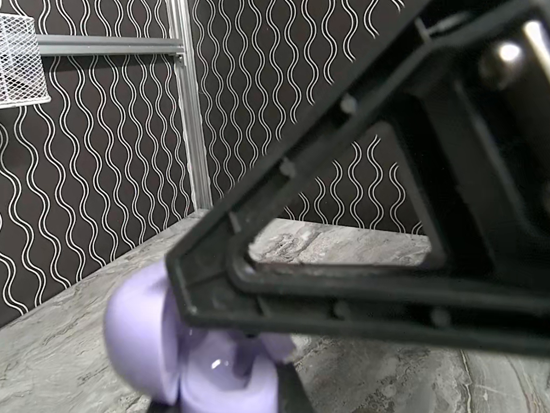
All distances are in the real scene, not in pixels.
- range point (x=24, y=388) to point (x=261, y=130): 629 millimeters
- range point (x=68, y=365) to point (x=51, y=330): 95 millimeters
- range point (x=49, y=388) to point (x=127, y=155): 465 millimeters
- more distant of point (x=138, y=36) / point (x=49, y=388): point (x=138, y=36)
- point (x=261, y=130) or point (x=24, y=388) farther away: point (x=261, y=130)
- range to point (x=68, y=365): 440 millimeters
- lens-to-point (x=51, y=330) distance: 504 millimeters
